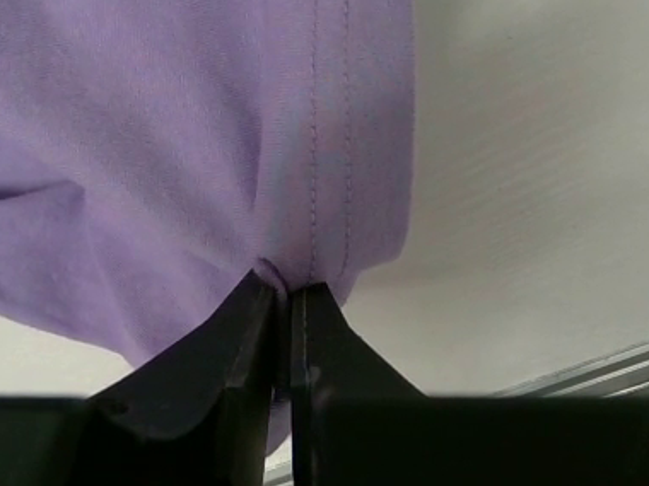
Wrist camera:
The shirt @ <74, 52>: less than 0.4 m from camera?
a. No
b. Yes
b. Yes

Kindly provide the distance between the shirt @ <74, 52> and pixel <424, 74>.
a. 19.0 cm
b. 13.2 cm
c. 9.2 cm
c. 9.2 cm

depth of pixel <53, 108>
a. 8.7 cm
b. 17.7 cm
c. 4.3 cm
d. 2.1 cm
b. 17.7 cm

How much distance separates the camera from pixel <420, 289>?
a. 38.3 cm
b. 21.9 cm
b. 21.9 cm

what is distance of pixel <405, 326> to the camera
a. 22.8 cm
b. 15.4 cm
a. 22.8 cm

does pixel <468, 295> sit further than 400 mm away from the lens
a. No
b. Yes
a. No

